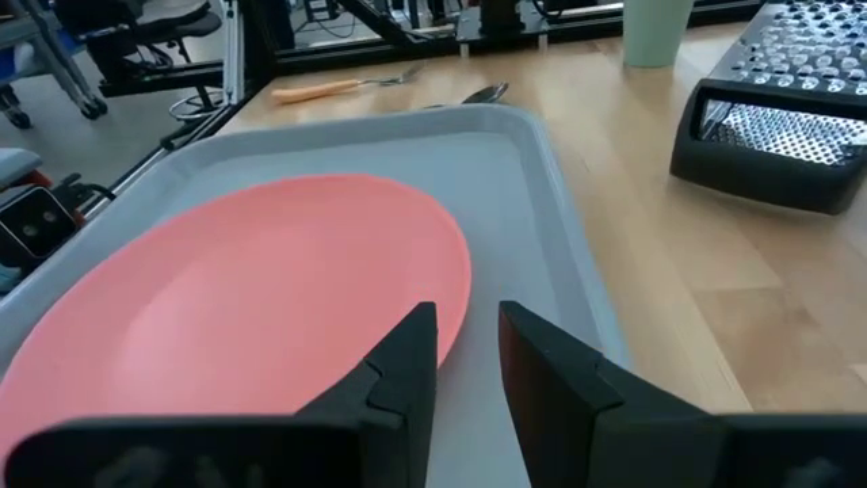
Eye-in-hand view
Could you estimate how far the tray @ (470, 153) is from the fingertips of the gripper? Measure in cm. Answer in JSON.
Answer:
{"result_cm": 29.4}
